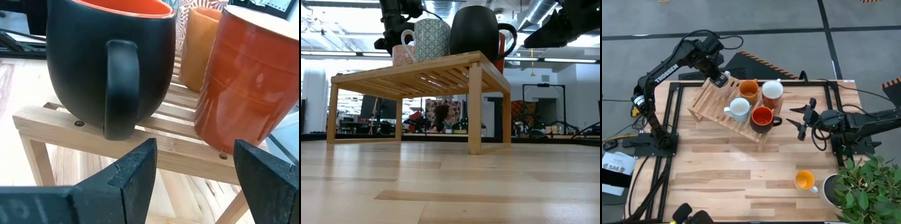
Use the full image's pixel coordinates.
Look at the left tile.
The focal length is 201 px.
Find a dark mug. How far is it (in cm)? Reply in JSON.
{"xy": [110, 62], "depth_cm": 11.7}
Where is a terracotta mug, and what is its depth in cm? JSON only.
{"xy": [262, 81], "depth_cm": 15.3}
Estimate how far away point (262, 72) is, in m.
0.149
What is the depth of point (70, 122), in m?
0.194
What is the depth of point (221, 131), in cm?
19.7
